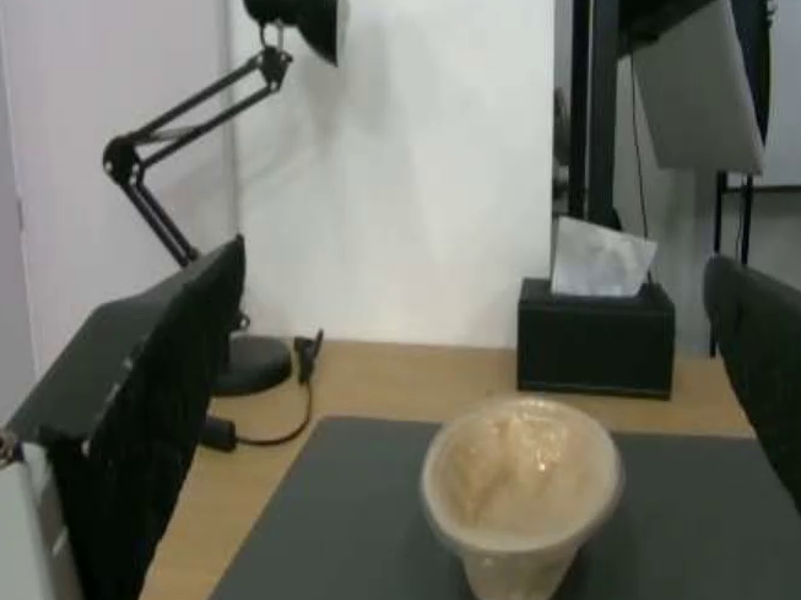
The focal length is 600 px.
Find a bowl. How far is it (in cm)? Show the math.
Location: (521, 493)
Opposite edges: (434, 436), (584, 545)
Size in pixels = sqrt((584 - 434)^2 + (545 - 436)^2) = 185 px
Actual size ≈ 14.9 cm
Depth = focal length * actual size / size in pixels = 600 * 14.9 / 185 = 48.3 cm
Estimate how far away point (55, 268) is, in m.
1.07
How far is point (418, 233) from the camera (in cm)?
96.7
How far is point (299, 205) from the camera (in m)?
1.00
